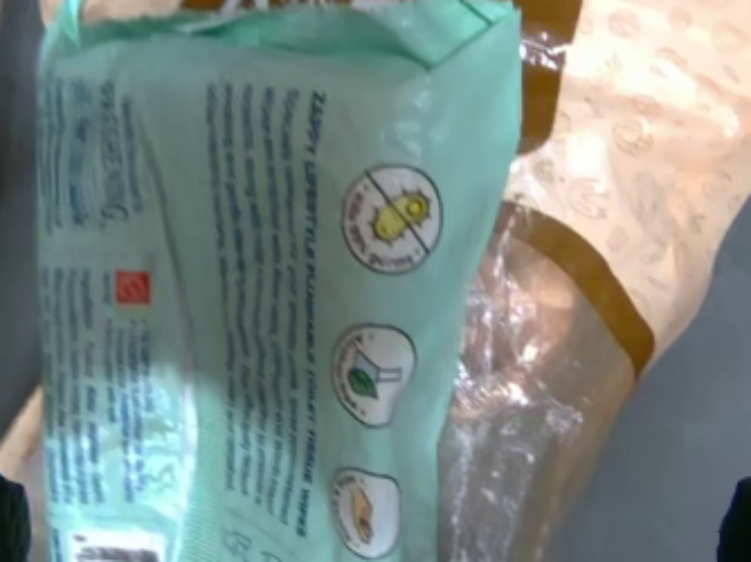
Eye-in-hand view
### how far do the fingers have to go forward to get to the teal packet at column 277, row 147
roughly 1.5 centimeters

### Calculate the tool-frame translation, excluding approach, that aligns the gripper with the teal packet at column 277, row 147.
left: 1.0 centimeters and up: 4.4 centimeters

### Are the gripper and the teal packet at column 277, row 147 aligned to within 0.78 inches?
no

